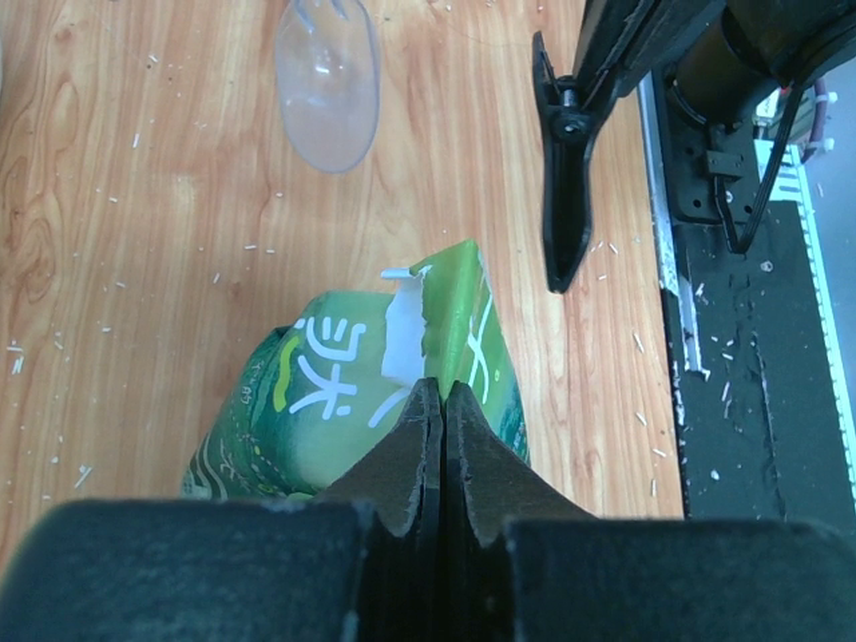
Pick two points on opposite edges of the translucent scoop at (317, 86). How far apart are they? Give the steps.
Real size ≈ 6.3 cm
Edges: (277, 86), (379, 86)
Size in the image = 379 − 277 = 102 px
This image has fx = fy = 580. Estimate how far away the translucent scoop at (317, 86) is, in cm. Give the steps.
Depth = focal length × real size ÷ size in the image = 580 × 6.3 ÷ 102 = 35.8 cm
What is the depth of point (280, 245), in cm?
32.6
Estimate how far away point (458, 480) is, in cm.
8.6
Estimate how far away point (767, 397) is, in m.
0.367
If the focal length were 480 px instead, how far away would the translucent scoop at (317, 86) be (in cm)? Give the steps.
Depth = focal length × real size ÷ size in the image = 480 × 6.3 ÷ 102 = 29.6 cm
